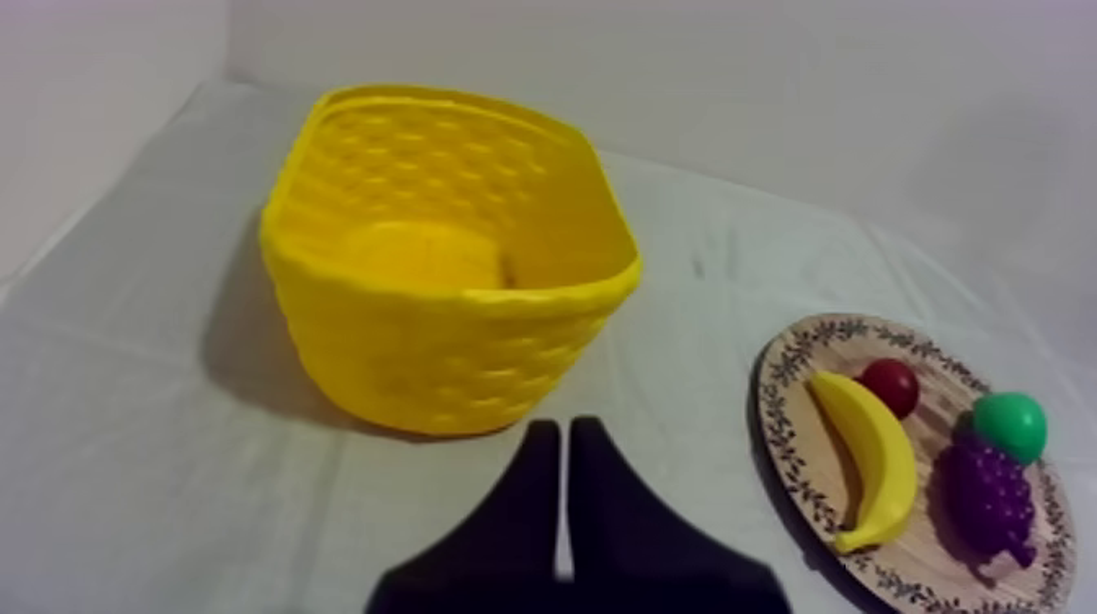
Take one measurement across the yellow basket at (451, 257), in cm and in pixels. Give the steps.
Physical span ≈ 17.8 cm
Opposite edges: (272, 194), (601, 326)
Apparent span = √((601 − 272)² + (326 − 194)²) = 354 px
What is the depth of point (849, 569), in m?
0.314
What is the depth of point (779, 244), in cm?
62.3
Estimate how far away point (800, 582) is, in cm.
31.7
